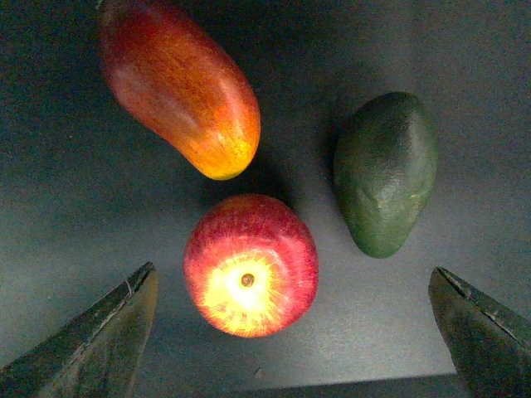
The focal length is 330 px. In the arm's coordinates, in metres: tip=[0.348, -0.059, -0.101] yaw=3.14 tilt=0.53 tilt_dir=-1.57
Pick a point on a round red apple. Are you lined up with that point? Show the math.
Round red apple: pixel (250, 265)
Spot straight below the gripper: (280, 249)
Gap right in the image ≈ -0.015 m
Gap up in the image ≈ -0.009 m
Image right, in the arm's axes = (cos(yaw), sin(yaw)) = (cos(3.14), sin(3.14)) = (-1.000, 0.002)
Image up, in the arm's axes = (-sin(yaw), cos(yaw)) = (-0.002, -1.000)
Move = gap right × image right + gap up × image up = -0.015 × (-1.000, 0.002) + (-0.009) × (-0.002, -1.000) = (0.015, 0.009) m
New position = tip + move = (0.348, -0.059) + (0.015, 0.009) = (0.363, -0.050) m
Distance to move = √(0.015² + 0.009²) = 0.017 m
Lined up (within 0.02 m)? 0.017 < 0.02, so yes
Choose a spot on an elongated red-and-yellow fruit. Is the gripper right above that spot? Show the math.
Elongated red-and-yellow fruit: pixel (183, 83)
Spot straight below the gripper: (280, 249)
Gap right in the image ≈ -0.052 m
Gap up in the image ≈ 0.084 m
Image right, in the arm's axes = (cos(yaw), sin(yaw)) = (cos(3.14), sin(3.14)) = (-1.000, 0.002)
Image up, in the arm's axes = (-sin(yaw), cos(yaw)) = (-0.002, -1.000)
Move = gap right × image right + gap up × image up = -0.052 × (-1.000, 0.002) + 0.084 × (-0.002, -1.000) = (0.052, -0.084) m
New position = tip + move = (0.348, -0.059) + (0.052, -0.084) = (0.400, -0.143) m
Distance to move = √(0.052² + (-0.084)²) = 0.099 m
Lined up (within 0.02 m)? 0.099 ≥ 0.02, so no
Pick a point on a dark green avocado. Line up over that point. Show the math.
Dark green avocado: pixel (386, 174)
Spot straight below the gripper: (280, 249)
Gap right in the image ≈ 0.054 m
Gap up in the image ≈ 0.038 m
Image right, in the arm's axes = (cos(yaw), sin(yaw)) = (cos(3.14), sin(3.14)) = (-1.000, 0.002)
Image up, in the arm's axes = (-sin(yaw), cos(yaw)) = (-0.002, -1.000)
Move = gap right × image right + gap up × image up = 0.054 × (-1.000, 0.002) + 0.038 × (-0.002, -1.000) = (-0.054, -0.038) m
New position = tip + move = (0.348, -0.059) + (-0.054, -0.038) = (0.294, -0.097) m
Distance to move = √((-0.054)² + (-0.038)²) = 0.066 m
Lined up before moving (within 0.02 m)? 0.066 ≥ 0.02, so no
